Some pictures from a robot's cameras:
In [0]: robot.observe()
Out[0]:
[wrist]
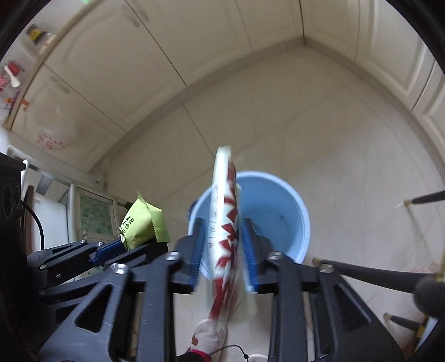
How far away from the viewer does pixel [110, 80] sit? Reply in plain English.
Looks like 54.9 cm.

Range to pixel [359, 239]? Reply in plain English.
39.5 cm, roughly.

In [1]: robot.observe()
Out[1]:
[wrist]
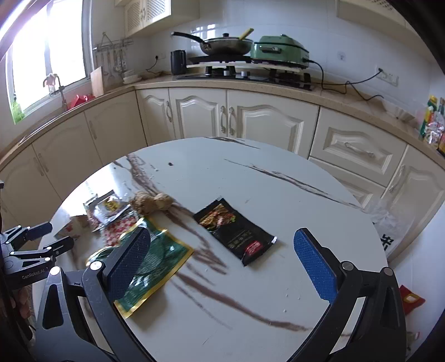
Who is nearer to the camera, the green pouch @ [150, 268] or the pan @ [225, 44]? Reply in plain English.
The green pouch is closer.

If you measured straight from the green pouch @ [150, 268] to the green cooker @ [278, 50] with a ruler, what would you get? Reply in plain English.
Around 77.7 cm, point to point.

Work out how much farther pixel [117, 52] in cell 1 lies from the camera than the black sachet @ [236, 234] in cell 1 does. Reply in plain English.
Around 91.3 cm, I think.

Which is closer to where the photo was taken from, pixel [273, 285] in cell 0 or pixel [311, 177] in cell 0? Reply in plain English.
Pixel [273, 285] in cell 0 is closer.

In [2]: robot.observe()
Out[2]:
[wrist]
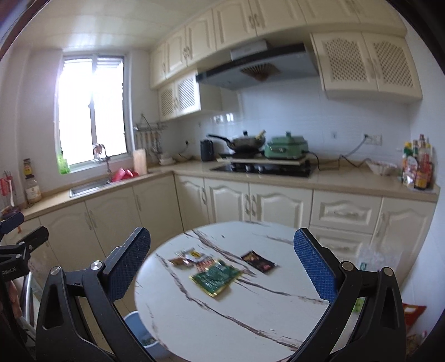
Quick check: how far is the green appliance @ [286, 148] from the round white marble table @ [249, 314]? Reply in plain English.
Estimated: 86.8 cm.

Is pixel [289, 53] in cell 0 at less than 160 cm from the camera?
Yes

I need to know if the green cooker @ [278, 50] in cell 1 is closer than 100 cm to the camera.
Yes

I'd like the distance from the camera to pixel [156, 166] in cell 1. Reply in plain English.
Looks like 31.0 cm.

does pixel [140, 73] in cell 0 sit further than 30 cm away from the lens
Yes

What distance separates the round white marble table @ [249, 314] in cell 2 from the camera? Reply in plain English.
26.4 cm from the camera.

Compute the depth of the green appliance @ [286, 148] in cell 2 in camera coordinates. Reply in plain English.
That's 93.3 cm.

